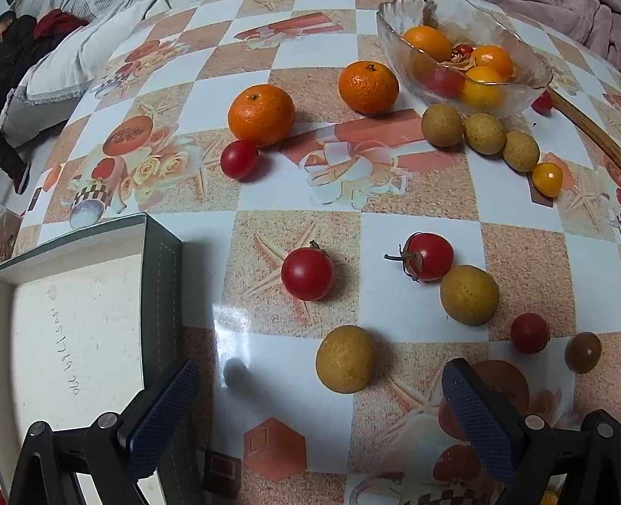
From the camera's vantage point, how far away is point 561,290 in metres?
0.12

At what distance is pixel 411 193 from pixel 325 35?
178mm

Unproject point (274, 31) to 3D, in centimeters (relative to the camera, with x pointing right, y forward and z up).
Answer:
(-3.6, 21.8, 21.1)

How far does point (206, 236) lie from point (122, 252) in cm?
5.5

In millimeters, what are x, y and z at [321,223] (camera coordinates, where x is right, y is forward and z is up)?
(5, 145, 15)

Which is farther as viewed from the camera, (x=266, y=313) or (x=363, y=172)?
(x=363, y=172)

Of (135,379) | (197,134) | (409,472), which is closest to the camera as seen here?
(409,472)

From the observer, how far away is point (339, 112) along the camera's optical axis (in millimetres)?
170

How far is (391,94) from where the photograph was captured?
15.1cm

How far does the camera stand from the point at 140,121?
7.60 inches

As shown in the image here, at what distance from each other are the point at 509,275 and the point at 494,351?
0.04 meters

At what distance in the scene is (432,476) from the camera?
9.7cm

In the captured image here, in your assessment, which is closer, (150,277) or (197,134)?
(150,277)

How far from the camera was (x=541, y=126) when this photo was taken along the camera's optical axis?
0.519 ft

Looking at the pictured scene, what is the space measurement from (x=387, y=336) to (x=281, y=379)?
0.05m

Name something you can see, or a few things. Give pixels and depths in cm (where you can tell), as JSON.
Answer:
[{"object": "open box", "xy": [79, 319], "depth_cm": 13.7}, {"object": "brown longan", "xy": [346, 358], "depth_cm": 10.0}, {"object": "glass bowl", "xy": [519, 89]}]

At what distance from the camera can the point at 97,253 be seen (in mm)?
143

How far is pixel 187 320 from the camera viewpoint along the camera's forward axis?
0.14 metres
